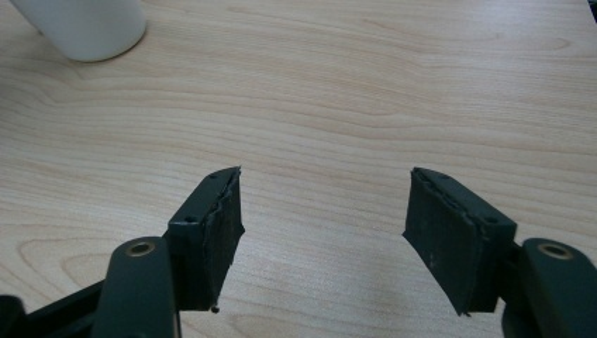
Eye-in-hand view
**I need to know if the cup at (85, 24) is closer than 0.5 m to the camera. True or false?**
true

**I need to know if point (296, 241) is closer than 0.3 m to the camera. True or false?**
true

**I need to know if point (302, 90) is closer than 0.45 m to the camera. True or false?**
true

